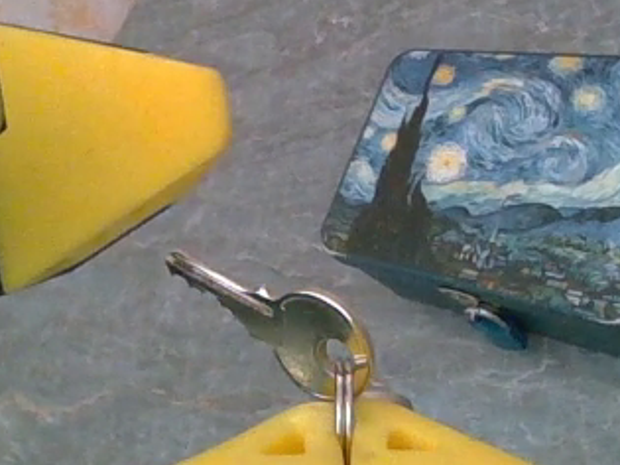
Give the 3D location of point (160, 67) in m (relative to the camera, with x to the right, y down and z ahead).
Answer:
(-0.028, -0.031, 0.145)

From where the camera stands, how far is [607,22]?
456 millimetres

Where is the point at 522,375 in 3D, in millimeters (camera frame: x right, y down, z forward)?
(111, 74, 404)

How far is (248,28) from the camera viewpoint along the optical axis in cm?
65.9

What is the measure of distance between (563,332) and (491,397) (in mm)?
61

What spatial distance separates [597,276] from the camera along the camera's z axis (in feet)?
1.060

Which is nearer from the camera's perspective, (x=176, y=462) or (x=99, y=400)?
(x=176, y=462)

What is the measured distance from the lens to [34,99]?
0.154 meters

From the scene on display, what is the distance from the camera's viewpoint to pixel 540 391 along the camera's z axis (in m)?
0.396

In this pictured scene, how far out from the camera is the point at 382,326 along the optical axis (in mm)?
464

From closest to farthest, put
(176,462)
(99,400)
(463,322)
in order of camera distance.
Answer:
(463,322) → (176,462) → (99,400)

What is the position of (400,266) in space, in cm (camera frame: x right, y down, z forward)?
(4.5, 1.6, 38.3)

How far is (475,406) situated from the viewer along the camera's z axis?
0.412m

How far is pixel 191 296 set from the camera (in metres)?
0.566

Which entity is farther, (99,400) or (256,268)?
(99,400)

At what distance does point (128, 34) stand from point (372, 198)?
1.495 ft

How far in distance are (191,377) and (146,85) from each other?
411 millimetres

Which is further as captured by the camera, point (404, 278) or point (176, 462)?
point (176, 462)

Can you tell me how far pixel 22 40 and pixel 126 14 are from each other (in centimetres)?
73.7

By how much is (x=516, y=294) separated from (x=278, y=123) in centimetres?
29.5

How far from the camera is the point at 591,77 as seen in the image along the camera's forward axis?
14.13 inches

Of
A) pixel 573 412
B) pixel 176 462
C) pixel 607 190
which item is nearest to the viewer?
pixel 607 190

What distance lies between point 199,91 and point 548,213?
0.241 metres
